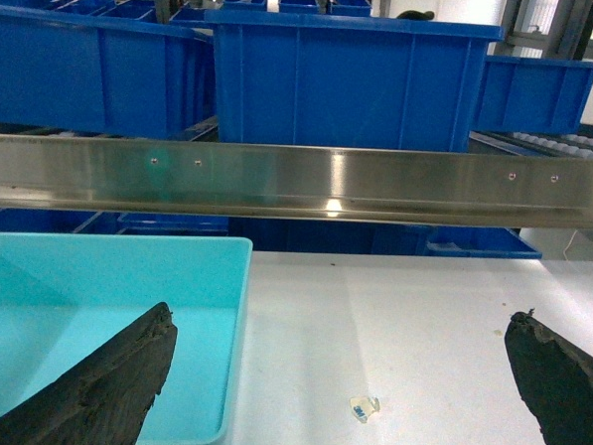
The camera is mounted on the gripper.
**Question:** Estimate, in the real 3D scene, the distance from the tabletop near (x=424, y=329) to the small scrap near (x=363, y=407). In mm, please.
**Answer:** roughly 145mm

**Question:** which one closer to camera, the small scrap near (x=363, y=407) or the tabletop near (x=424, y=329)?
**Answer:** the small scrap

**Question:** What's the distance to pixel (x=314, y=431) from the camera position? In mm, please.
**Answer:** roughly 355mm

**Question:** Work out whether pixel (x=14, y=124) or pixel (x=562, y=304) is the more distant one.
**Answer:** pixel (x=14, y=124)

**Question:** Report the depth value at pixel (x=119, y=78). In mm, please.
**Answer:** roughly 627mm

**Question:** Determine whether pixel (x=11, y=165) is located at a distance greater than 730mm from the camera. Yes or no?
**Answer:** no

